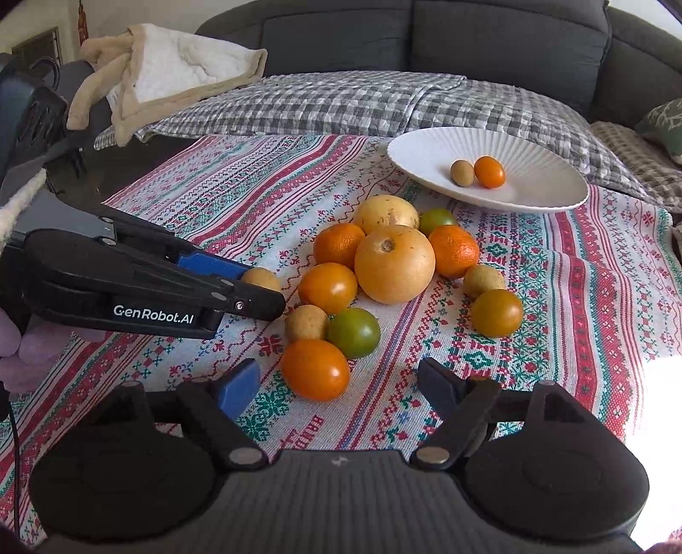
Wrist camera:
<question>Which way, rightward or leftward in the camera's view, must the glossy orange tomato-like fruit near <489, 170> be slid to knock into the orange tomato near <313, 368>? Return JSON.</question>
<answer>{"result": "leftward"}</answer>
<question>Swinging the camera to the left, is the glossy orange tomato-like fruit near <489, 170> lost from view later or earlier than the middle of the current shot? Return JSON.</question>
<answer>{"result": "earlier"}</answer>
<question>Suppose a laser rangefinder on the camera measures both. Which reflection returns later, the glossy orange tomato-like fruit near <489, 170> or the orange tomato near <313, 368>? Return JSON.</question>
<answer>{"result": "the glossy orange tomato-like fruit"}</answer>
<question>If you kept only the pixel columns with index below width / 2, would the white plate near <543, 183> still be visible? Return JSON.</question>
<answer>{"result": "no"}</answer>
